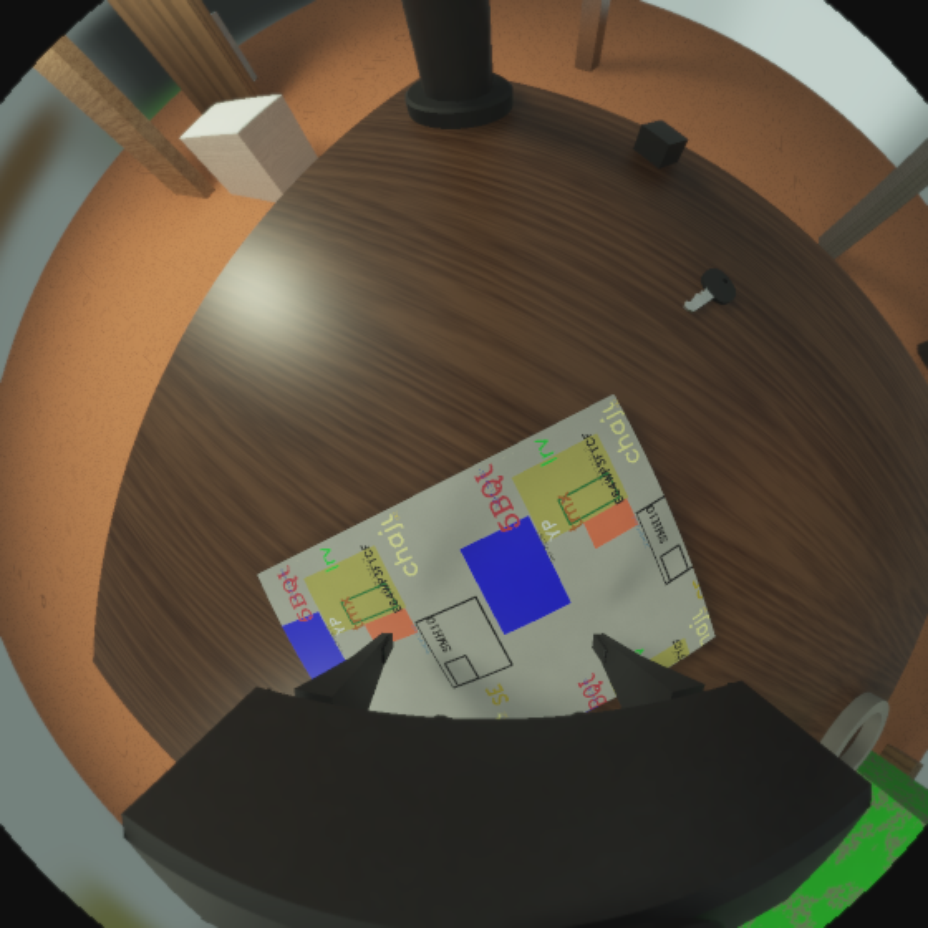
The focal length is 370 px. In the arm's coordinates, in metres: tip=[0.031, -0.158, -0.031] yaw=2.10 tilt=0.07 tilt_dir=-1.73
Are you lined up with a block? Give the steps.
Block: at (660, 143)
Where the gripper would land: (494, 630)
Gap right in the picture: about 0.123 m
Gap up in the picture: about 0.314 m
Picture right, in the arm's axes = (cos(yaw), sin(yaw)) = (cos(2.10), sin(2.10)) = (-0.505, 0.863)
Picture up, in the arm's axes = (-sin(yaw), cos(yaw)) = (-0.863, -0.505)
Move = gap right * picture right + gap up * picture up = 0.123 * (-0.505, 0.863) + 0.314 * (-0.863, -0.505) = (-0.333, -0.052) m
Target = tip + move = (0.031, -0.158) + (-0.333, -0.052) = (-0.302, -0.210) m
Distance to move = sqrt((-0.333)^2 + (-0.052)^2) = 0.337 m
Lined up (within 0.02 m)? 0.337 >= 0.02, so no
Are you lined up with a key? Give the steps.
Key: at (713, 290)
Where the gripper would land: (494, 630)
Gap right in the picture: about 0.138 m
Gap up in the picture: about 0.192 m
Picture right, in the arm's axes = (cos(yaw), sin(yaw)) = (cos(2.10), sin(2.10)) = (-0.505, 0.863)
Picture up, in the arm's axes = (-sin(yaw), cos(yaw)) = (-0.863, -0.505)
Move = gap right * picture right + gap up * picture up = 0.138 * (-0.505, 0.863) + 0.192 * (-0.863, -0.505) = (-0.235, 0.022) m
Target = tip + move = (0.031, -0.158) + (-0.235, 0.022) = (-0.204, -0.136) m
Distance to move = sqrt((-0.235)^2 + 0.022^2) = 0.236 m
Lined up (within 0.02 m)? 0.236 >= 0.02, so no
